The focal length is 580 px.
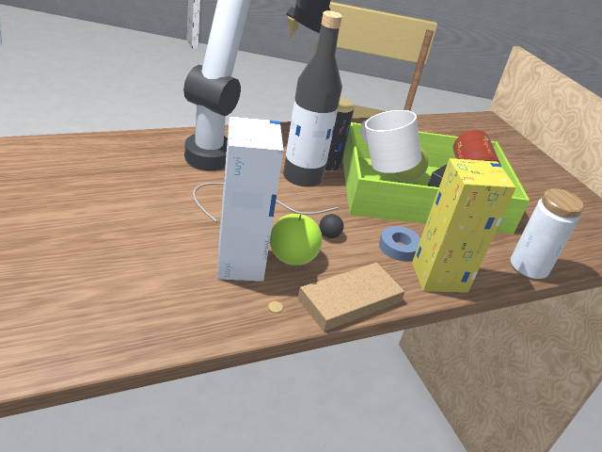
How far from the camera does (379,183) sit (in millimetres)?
967

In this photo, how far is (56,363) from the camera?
682 mm

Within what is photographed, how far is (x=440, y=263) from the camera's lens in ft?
2.775

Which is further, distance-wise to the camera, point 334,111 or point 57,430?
point 57,430

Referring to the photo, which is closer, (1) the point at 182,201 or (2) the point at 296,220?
(2) the point at 296,220

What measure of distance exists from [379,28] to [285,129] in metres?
1.159

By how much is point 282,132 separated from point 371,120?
0.237 meters

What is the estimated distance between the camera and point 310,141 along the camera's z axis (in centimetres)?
99.8

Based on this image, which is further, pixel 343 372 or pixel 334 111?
pixel 343 372

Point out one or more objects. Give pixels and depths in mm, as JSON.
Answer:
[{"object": "box", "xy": [350, 296], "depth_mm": 814}, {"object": "ball", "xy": [331, 226], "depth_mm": 921}]

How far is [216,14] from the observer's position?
936 millimetres

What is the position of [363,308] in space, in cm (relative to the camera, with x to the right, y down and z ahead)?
(8.7, 11.4, 80.4)

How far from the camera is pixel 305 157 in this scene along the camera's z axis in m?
1.018

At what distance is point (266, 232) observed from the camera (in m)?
0.787

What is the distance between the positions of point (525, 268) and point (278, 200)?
1.391ft

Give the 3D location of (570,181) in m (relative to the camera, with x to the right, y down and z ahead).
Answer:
(0.571, -0.095, 1.225)

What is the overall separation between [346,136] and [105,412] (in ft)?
3.615

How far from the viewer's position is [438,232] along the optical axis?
83.3 centimetres
